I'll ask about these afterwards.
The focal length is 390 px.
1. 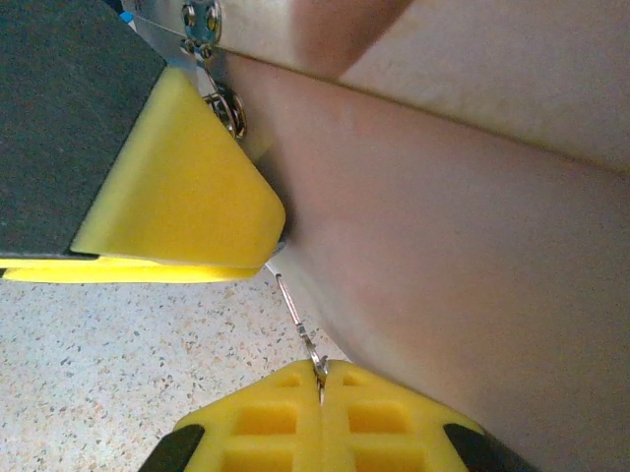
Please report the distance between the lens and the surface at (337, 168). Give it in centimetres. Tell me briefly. 6.7cm or so.
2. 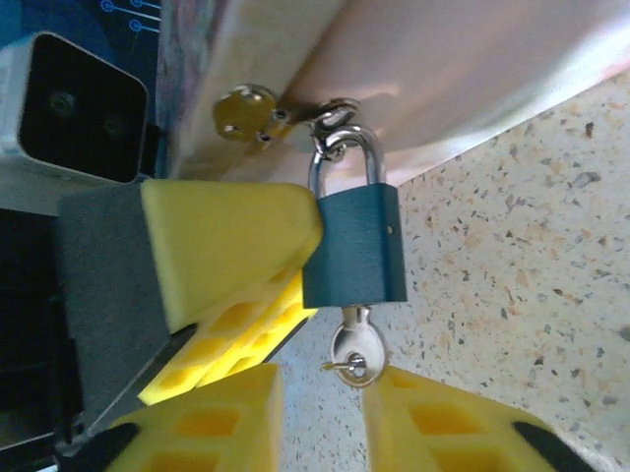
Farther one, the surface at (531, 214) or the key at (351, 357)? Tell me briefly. That would be the surface at (531, 214).
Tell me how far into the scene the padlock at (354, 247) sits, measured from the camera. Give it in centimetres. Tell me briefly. 7.7cm or so.
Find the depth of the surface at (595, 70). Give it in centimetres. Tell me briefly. I'd say 8.5cm.
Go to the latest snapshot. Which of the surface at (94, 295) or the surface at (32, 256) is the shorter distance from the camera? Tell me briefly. I'd say the surface at (94, 295).
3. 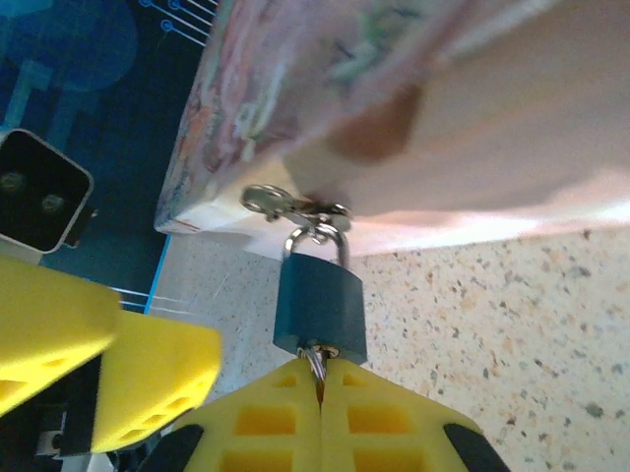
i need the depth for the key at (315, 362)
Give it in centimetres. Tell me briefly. It's 8.8cm away.
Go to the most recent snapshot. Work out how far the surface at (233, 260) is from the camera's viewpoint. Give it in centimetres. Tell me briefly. The surface at (233, 260) sits about 33.8cm away.
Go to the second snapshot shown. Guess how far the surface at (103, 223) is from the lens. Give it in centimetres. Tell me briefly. Close to 8.4cm.
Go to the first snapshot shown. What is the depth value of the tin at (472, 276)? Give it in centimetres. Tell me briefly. Looks like 5.0cm.
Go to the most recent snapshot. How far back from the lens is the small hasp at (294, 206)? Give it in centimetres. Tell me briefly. Roughly 12.5cm from the viewpoint.
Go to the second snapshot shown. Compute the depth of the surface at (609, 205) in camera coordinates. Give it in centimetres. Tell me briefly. Somewhere near 8.8cm.
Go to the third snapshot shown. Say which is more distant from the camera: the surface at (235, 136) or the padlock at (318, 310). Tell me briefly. the surface at (235, 136)
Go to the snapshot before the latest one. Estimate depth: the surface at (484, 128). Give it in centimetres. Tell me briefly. Around 10.9cm.
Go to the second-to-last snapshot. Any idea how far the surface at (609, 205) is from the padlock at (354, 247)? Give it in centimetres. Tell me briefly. Approximately 6.2cm.
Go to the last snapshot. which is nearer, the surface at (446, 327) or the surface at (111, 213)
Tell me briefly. The surface at (446, 327) is nearer.
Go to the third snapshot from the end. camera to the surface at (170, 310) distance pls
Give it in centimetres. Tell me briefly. That's 22.8cm.
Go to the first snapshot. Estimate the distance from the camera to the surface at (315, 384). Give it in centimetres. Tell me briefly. Looks like 7.9cm.
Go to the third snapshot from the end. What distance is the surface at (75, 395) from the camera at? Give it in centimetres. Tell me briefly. Approximately 21.1cm.
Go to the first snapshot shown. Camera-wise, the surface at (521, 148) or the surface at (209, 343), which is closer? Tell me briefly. Should be the surface at (521, 148).
